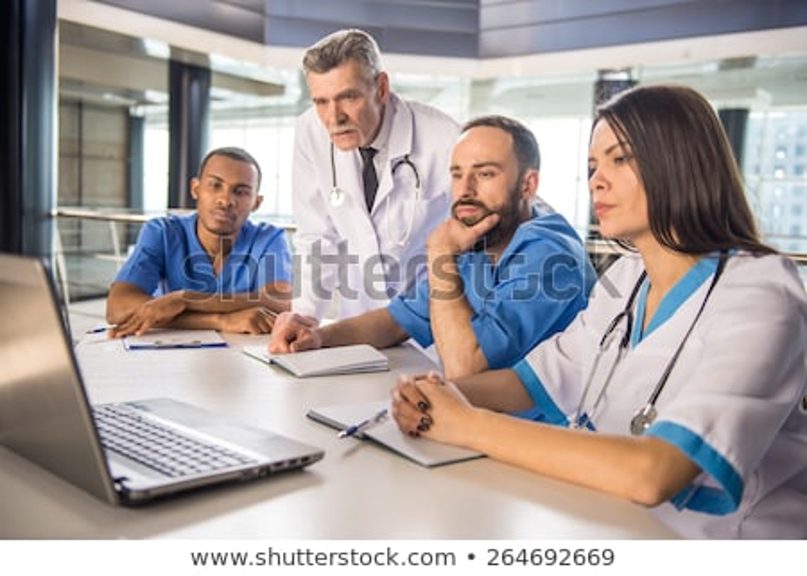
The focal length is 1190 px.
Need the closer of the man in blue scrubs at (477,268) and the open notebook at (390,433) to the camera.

The open notebook

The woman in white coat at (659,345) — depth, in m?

1.944 m

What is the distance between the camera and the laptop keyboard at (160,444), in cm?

172.3 cm

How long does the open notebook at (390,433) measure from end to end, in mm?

272 mm

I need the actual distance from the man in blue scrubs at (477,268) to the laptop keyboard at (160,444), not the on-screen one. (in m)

1.176 m

